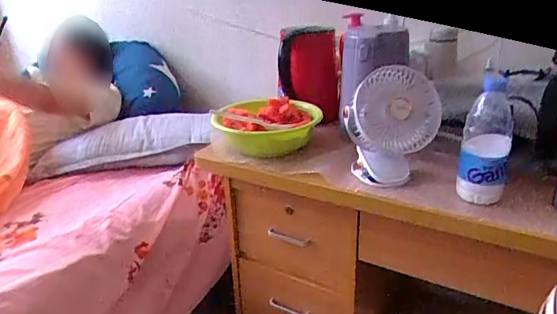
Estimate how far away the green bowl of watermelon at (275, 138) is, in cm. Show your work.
Edges: (211, 118), (322, 118)
True size: about 26.9 cm
Size in the image = 322 - 211 = 111 px
Focal length: about 450 px
Distance from the camera = focal length * true size / size in the image = 450 * 26.9 / 111 = 109.1 cm
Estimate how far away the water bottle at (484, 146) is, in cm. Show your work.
Edges: (497, 71), (476, 204)
True size: about 22.6 cm
Size in the image = sqrt((497 - 476)^2 + (204 - 71)^2) = 135 px
Distance from the camera = focal length * true size / size in the image = 450 * 22.6 / 135 = 75.3 cm
